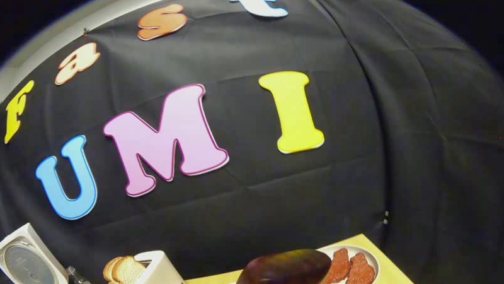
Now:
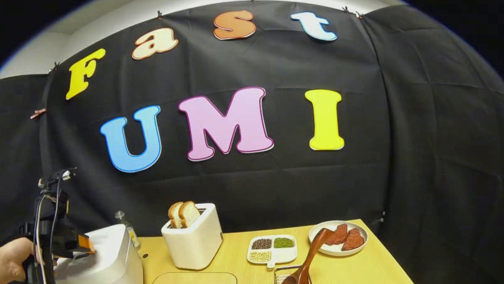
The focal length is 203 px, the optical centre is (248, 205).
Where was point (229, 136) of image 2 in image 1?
[168, 156]
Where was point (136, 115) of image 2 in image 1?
[63, 151]
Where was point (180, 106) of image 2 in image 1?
[105, 130]
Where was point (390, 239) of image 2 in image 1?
[398, 248]
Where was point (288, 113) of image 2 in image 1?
[242, 110]
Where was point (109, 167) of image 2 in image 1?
[54, 215]
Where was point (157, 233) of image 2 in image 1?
hidden
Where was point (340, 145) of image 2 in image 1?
[319, 141]
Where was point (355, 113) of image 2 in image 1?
[330, 96]
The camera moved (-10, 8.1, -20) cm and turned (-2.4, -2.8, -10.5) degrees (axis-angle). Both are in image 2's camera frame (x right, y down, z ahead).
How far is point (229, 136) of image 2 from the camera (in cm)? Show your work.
Match in image 1: (168, 156)
Lens distortion: too large to triangulate
Depth ≈ 75.6 cm
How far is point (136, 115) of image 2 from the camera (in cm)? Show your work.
Match in image 1: (63, 151)
Lens distortion: too large to triangulate
Depth ≈ 69.7 cm
